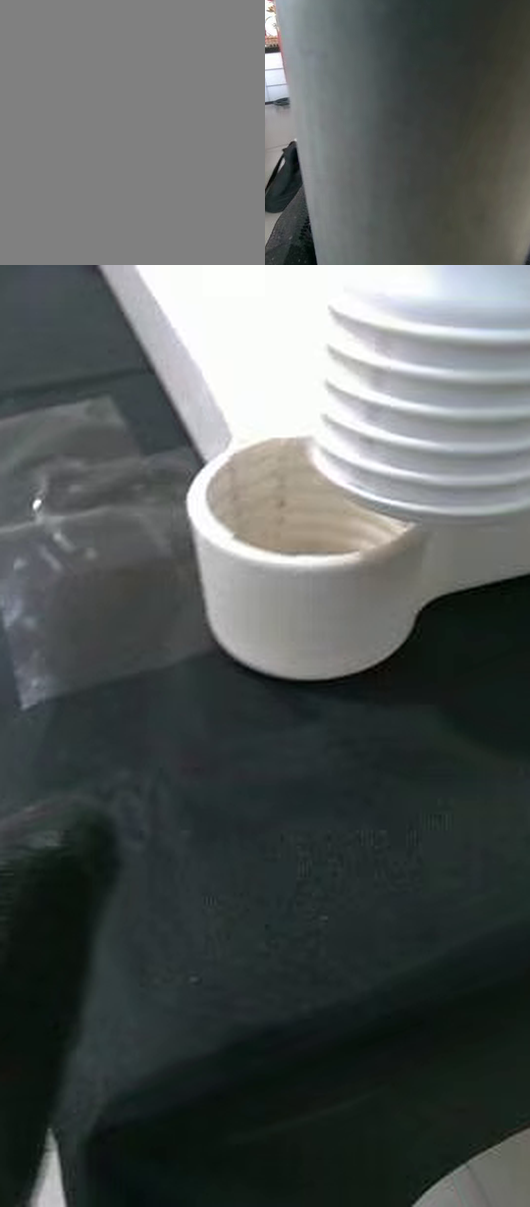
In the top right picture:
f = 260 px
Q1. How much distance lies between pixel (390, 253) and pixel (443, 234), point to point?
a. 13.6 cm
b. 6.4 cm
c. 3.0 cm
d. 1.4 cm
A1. d

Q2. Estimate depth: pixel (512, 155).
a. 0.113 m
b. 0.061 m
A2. b

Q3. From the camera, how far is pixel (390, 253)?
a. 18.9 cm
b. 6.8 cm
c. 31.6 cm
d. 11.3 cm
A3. b

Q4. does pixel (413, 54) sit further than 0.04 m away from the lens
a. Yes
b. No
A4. a

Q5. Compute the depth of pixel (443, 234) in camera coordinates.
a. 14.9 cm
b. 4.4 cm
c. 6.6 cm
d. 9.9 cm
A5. c

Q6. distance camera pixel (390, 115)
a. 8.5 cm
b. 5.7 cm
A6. b

